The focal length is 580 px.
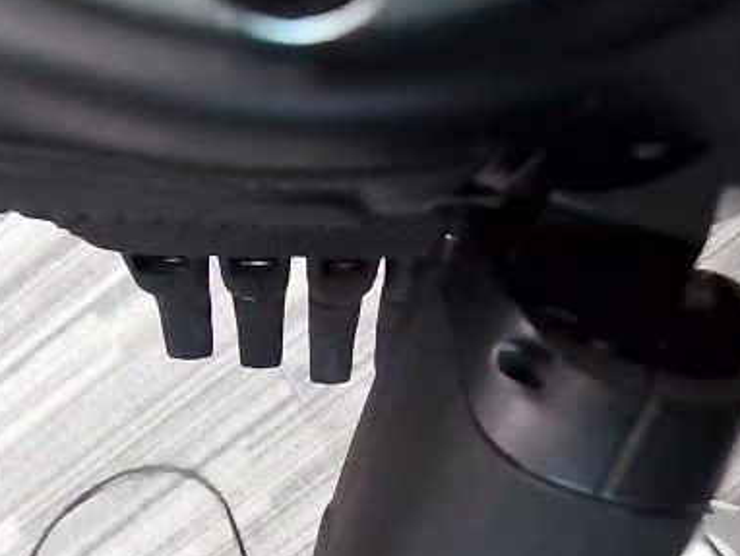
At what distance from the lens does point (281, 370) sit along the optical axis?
0.745m

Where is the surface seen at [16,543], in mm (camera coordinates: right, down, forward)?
(-477, 356, 720)

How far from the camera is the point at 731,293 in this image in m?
0.075

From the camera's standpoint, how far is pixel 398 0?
49 mm

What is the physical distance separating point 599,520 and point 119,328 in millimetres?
857

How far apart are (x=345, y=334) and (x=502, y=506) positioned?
88 mm

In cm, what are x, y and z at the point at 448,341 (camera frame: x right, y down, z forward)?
(1.0, 0.9, 7.7)

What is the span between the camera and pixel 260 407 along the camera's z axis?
28.81 inches

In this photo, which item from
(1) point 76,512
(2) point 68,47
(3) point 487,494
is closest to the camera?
(2) point 68,47

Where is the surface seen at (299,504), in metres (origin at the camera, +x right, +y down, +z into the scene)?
(-0.085, 0.272, 0.669)

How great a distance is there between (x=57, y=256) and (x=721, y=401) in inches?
39.20

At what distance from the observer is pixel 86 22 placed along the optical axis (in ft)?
0.156

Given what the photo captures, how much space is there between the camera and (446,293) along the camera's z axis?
79 millimetres

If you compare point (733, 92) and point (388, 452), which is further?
point (388, 452)

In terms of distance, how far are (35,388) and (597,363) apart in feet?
3.028

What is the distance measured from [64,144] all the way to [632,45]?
2.01 inches

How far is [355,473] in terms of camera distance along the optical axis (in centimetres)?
9.7

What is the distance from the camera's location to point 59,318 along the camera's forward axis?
858mm

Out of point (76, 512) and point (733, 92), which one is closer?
point (733, 92)

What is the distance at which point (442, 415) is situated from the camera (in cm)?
7.6

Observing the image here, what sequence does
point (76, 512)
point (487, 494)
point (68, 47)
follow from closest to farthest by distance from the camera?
point (68, 47), point (487, 494), point (76, 512)

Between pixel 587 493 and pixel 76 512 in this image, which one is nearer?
pixel 587 493
